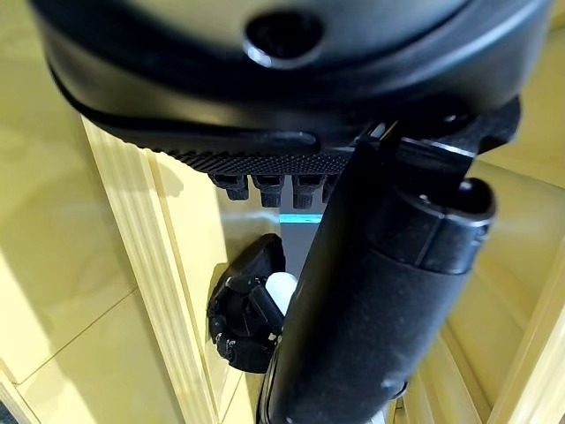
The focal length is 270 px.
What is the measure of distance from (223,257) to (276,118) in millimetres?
343

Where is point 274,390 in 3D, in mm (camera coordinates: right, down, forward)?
(-9, 68, 108)

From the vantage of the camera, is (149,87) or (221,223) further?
(221,223)

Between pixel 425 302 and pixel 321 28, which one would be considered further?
pixel 425 302

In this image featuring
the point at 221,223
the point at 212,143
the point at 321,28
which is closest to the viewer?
the point at 321,28

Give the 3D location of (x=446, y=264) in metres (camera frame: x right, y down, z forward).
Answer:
(0.035, 0.010, 0.063)

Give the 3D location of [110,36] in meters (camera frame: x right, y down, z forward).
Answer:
(-0.031, -0.032, 0.045)

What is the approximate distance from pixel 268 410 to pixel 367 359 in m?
0.074

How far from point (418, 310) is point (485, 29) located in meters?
0.060

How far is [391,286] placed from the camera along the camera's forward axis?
0.221ft

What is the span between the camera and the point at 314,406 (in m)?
0.091

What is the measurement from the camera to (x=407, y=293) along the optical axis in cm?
6.7

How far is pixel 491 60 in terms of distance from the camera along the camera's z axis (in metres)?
0.047

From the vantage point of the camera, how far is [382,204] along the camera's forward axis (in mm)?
63

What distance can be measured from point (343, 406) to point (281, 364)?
26 mm

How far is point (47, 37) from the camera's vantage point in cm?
4.8

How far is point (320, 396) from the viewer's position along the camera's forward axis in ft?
0.288

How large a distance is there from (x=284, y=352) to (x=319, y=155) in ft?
0.230

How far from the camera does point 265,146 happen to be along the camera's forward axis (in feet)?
0.204

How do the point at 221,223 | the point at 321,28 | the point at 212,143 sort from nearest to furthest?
the point at 321,28
the point at 212,143
the point at 221,223

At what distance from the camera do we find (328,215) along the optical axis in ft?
0.259

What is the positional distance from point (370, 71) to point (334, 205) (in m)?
0.036

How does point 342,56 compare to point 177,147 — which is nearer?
point 342,56
